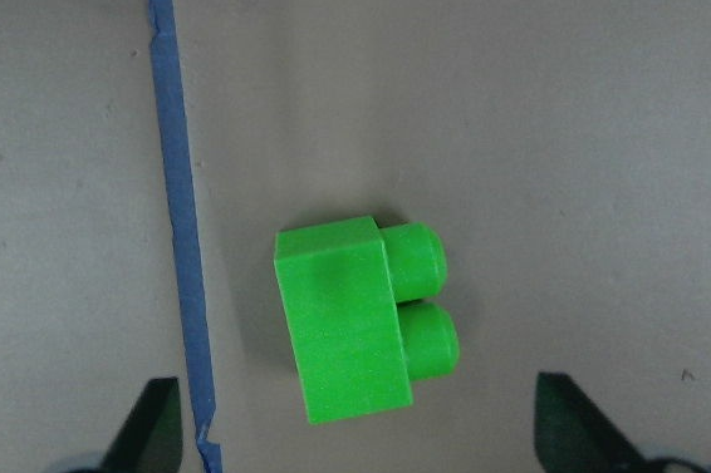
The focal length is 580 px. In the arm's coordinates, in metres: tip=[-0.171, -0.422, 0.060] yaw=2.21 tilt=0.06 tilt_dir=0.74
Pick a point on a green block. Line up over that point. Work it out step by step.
Green block: pixel (353, 330)
Where the gripper would land: (347, 334)
Error right in the picture ≈ 0.002 m
Error up in the picture ≈ 0.001 m
Picture right, in the arm's axes = (cos(yaw), sin(yaw)) = (cos(2.21), sin(2.21)) = (-0.597, 0.803)
Picture up, in the arm's axes = (-sin(yaw), cos(yaw)) = (-0.803, -0.597)
Move = error right * picture right + error up * picture up = 0.002 * (-0.597, 0.803) + 0.001 * (-0.803, -0.597) = (-0.002, 0.001) m
Goal = tip + move = (-0.171, -0.422) + (-0.002, 0.001) = (-0.173, -0.421) m
Distance to move = sqrt((-0.002)^2 + 0.001^2) = 0.002 m
Lined up before moving (within 0.02 m)? 0.002 < 0.02, so yes
